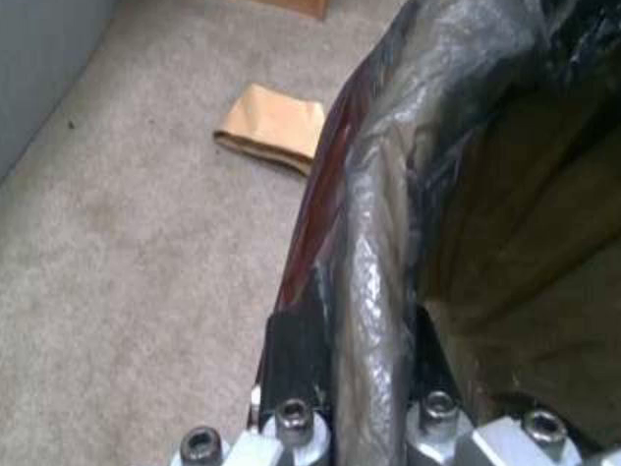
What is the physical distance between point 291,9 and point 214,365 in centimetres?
76.9

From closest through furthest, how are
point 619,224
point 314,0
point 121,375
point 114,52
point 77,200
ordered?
point 619,224 < point 121,375 < point 77,200 < point 114,52 < point 314,0

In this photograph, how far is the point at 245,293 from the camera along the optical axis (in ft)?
2.126

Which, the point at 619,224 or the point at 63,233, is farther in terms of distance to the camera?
the point at 63,233

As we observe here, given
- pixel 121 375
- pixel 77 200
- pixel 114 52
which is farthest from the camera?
pixel 114 52

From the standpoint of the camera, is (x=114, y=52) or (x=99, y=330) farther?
(x=114, y=52)

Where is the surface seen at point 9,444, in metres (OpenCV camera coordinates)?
(-0.311, 0.163, 0.474)

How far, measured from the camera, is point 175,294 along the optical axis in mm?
628

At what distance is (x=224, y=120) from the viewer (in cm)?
79.0

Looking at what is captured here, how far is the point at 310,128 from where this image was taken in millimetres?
765

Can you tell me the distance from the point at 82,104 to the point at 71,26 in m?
0.097

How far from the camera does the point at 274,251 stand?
0.692m

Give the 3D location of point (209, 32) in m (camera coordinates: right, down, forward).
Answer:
(-0.213, -0.313, 1.031)

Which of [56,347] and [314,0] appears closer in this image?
[56,347]

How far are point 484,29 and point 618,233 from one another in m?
0.116

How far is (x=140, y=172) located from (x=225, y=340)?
10.67 inches

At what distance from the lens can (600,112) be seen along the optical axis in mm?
182

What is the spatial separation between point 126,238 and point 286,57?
49.9cm

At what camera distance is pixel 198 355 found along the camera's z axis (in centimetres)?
58.5

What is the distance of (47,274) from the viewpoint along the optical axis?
60.3 centimetres

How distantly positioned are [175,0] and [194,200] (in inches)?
20.12

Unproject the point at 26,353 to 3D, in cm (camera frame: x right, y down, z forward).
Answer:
(-32.8, 10.4, 53.8)

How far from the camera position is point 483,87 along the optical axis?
0.135 meters
